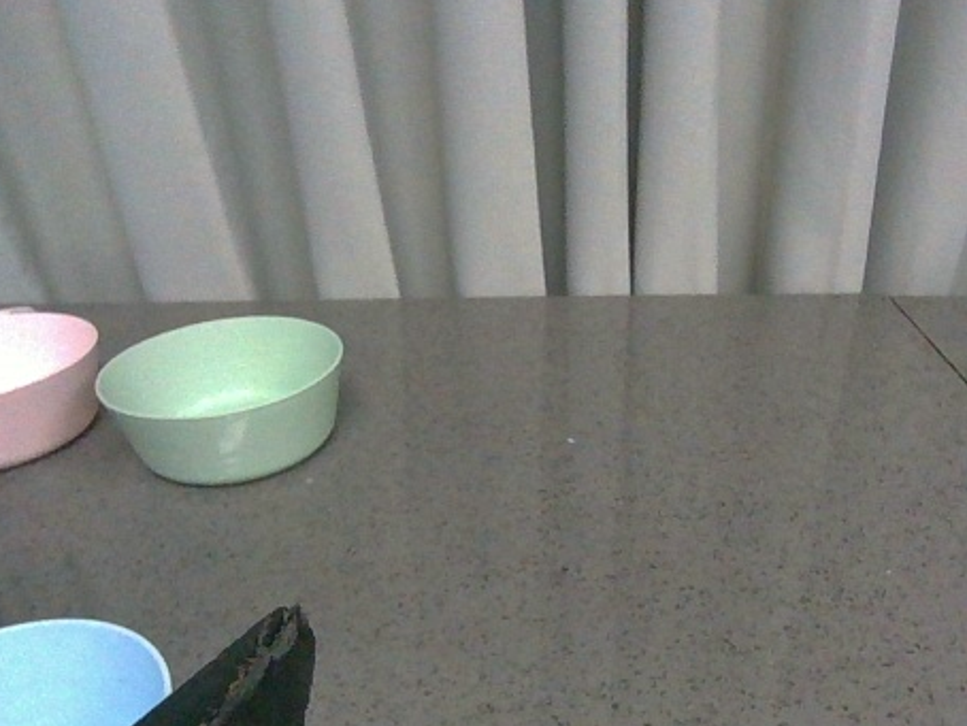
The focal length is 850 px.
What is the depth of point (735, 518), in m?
0.39
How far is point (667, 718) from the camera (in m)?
0.29
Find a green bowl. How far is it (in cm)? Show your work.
Position in the image: (269, 407)
Endpoints: (101, 401), (335, 401)
Span in pixels = 335 - 101 = 234 px
Actual span ~ 11.1 cm
Depth = focal length * actual span / span in pixels = 850 * 11.1 / 234 = 40.3 cm
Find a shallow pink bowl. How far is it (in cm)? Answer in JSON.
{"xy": [33, 358], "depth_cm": 49.1}
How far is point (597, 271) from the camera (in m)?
0.64
